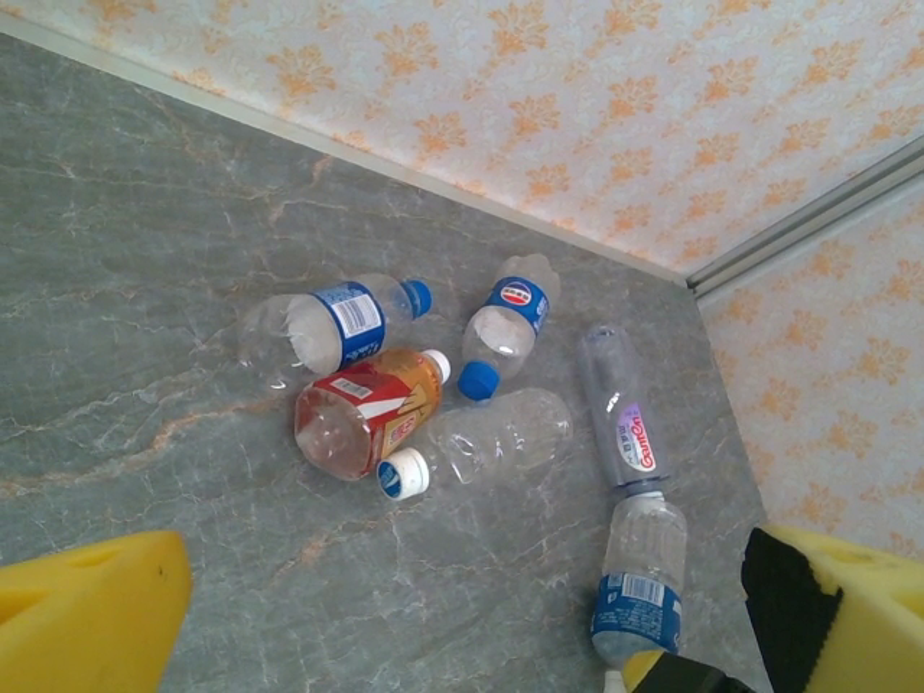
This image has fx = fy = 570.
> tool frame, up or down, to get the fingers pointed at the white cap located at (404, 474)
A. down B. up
A
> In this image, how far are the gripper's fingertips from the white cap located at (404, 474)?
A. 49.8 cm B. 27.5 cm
B
